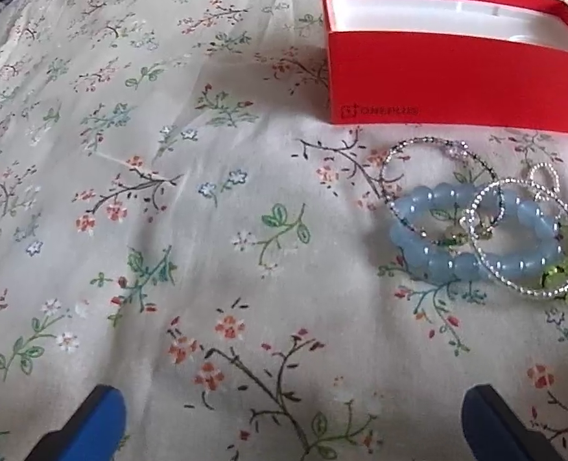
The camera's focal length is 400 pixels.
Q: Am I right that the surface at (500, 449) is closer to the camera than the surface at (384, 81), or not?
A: Yep.
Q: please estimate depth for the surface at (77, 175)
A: 8.2 in.
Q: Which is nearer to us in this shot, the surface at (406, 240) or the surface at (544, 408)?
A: The surface at (544, 408).
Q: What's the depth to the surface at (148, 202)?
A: 7.3 in.
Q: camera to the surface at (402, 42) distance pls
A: 6.6 in.
